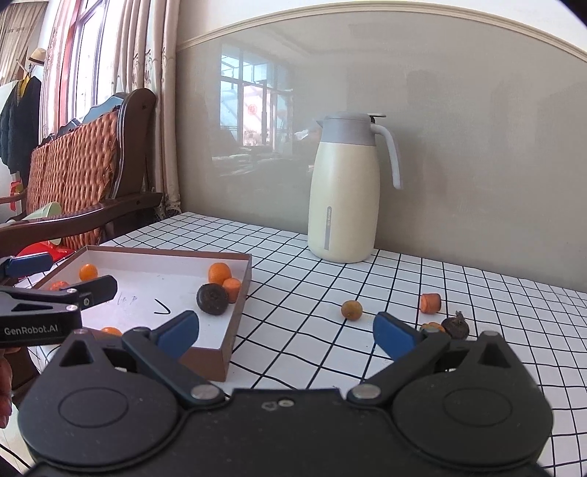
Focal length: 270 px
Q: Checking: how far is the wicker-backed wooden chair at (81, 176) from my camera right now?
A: 0.753 meters
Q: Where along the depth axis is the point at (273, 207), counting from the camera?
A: 0.693 meters
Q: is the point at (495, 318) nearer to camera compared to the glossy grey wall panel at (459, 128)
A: yes
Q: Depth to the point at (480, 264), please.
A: 0.490 meters
